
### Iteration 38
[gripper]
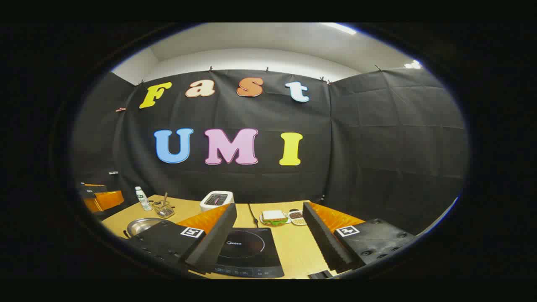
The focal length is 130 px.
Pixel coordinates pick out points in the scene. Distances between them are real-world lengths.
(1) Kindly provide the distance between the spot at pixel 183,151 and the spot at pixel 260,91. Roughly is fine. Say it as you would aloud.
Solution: Eight hundred eleven millimetres.
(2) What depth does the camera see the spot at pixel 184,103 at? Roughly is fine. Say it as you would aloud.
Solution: Seven hundred twenty-seven millimetres.

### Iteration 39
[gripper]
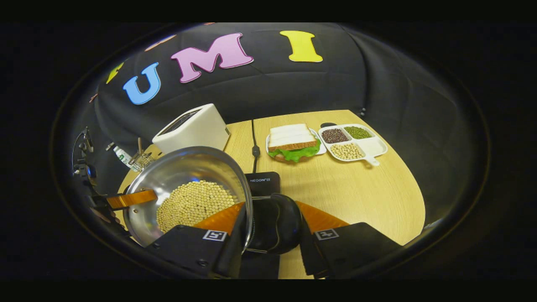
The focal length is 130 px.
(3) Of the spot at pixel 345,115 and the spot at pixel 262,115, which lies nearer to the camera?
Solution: The spot at pixel 345,115.
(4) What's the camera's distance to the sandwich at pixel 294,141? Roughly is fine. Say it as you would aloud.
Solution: Two hundred forty-five millimetres.
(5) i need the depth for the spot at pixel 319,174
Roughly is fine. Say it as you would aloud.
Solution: Two hundred twenty-three millimetres.

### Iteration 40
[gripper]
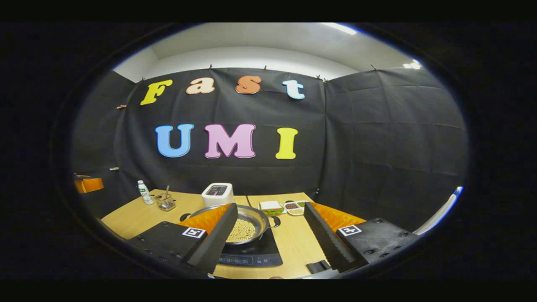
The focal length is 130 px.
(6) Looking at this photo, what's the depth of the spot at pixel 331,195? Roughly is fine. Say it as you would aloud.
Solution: Nine hundred ninety-nine millimetres.
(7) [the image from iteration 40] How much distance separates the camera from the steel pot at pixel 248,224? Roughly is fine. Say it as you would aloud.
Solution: Four hundred forty-eight millimetres.
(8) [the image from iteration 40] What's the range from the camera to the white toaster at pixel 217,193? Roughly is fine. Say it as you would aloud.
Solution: Five hundred seventy-seven millimetres.
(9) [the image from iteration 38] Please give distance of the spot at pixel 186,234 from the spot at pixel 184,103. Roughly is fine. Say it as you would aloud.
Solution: One thousand eighty-seven millimetres.
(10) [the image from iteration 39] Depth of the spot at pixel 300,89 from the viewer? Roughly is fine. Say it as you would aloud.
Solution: Five hundred seventeen millimetres.
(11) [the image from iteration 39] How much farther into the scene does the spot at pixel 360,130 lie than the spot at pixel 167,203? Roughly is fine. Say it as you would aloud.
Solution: One hundred nine millimetres.
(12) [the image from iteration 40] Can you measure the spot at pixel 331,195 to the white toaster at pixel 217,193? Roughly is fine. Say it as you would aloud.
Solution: Nine hundred forty-one millimetres.
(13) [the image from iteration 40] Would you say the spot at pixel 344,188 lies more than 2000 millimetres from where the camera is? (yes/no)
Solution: No.
